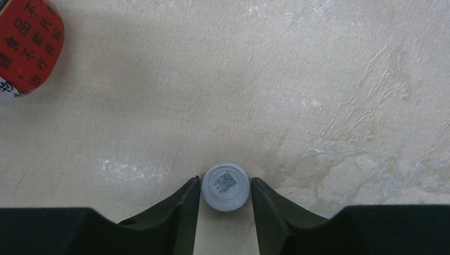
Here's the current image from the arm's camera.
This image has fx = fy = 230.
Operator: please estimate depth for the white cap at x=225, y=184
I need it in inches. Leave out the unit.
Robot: 5.9
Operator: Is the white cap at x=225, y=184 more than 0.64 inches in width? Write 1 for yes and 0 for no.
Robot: 1
